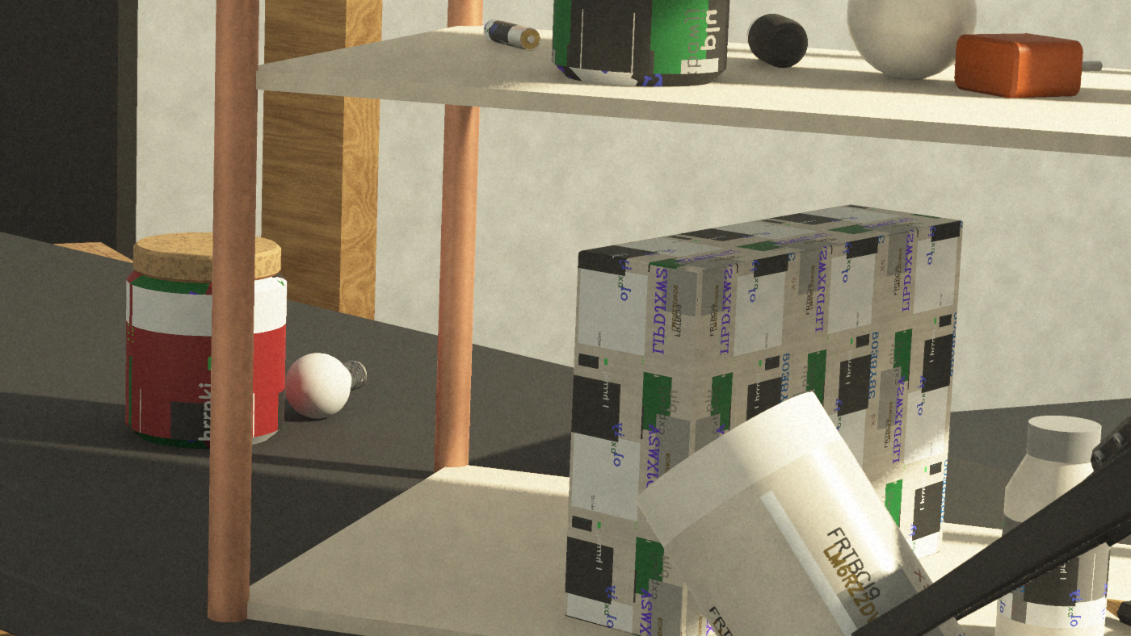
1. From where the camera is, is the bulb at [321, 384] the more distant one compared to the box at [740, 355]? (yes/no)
Yes
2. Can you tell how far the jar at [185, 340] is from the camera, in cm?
About 146 cm from the camera.
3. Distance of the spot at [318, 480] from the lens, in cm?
Roughly 142 cm.
